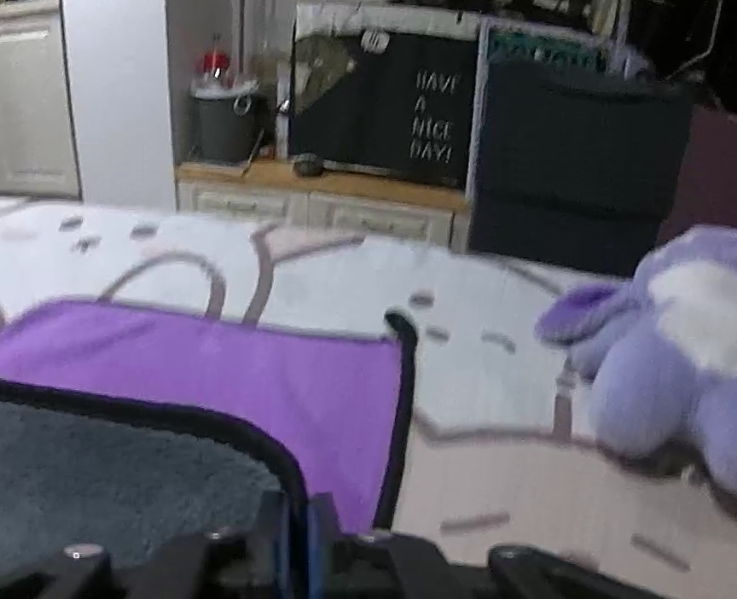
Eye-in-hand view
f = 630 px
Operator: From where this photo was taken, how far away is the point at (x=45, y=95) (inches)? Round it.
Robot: Depth: 85 in.
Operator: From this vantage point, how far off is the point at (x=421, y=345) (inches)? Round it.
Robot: 17 in from the camera.
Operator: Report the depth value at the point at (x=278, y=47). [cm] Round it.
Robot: Approximately 238 cm.
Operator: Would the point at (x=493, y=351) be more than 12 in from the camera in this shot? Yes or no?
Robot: Yes
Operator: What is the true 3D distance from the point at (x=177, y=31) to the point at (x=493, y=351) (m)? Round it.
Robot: approx 2.00 m
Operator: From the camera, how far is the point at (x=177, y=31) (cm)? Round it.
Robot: 201 cm.
